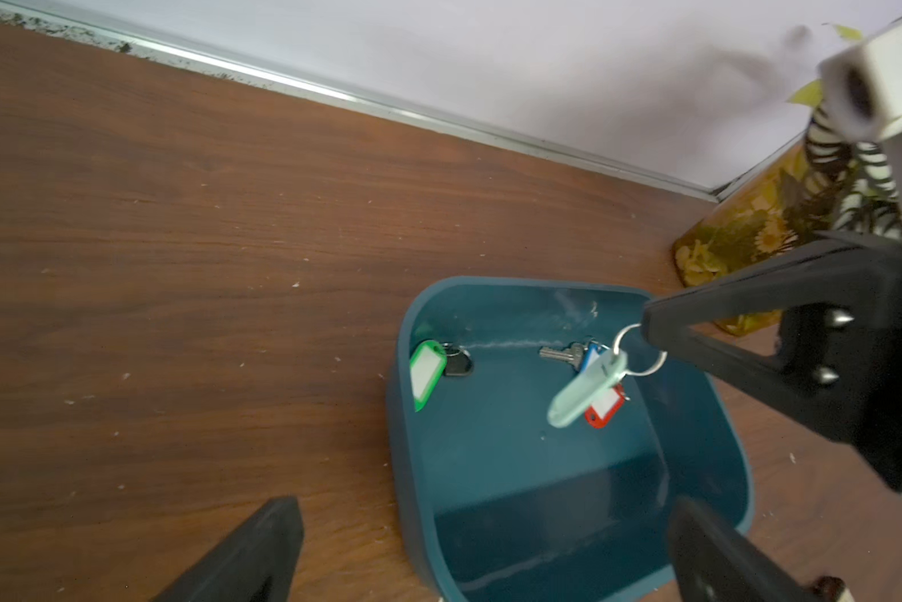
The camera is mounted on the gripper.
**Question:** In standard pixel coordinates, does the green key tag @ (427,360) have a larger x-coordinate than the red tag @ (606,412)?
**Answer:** no

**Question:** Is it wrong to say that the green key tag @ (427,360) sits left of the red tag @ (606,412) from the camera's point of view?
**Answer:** no

